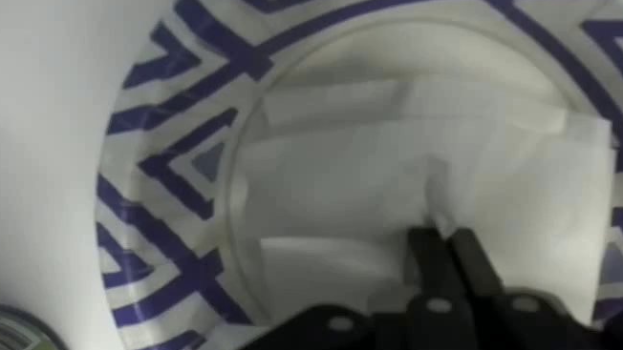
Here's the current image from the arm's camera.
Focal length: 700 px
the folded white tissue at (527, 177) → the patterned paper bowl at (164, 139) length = 90 mm.
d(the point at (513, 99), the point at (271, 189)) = 63 mm.
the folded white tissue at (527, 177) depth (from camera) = 167 mm.
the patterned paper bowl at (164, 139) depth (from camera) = 179 mm.
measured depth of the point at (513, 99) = 168 mm.
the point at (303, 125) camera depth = 177 mm.
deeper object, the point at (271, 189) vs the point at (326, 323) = The point at (271, 189).
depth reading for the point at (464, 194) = 166 mm.
